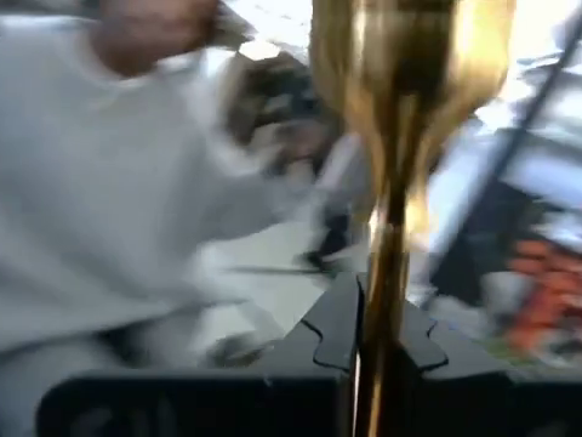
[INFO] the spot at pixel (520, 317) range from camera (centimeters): 229
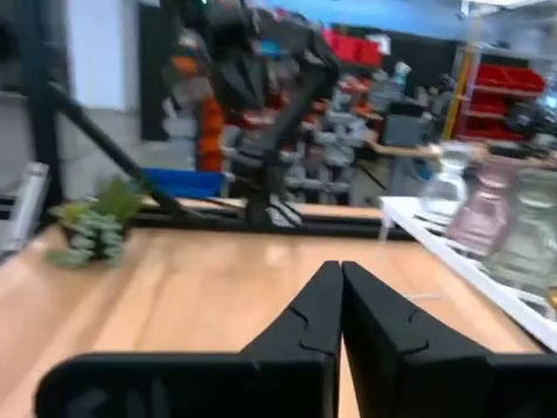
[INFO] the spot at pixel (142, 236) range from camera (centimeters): 67
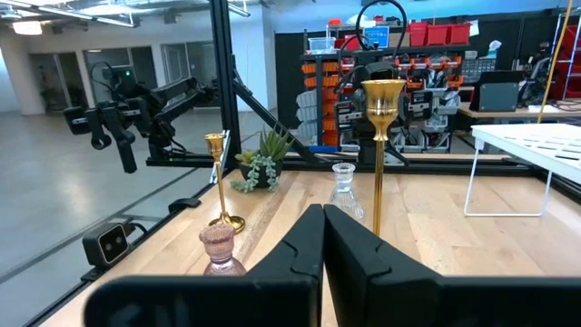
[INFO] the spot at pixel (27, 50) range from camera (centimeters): 426
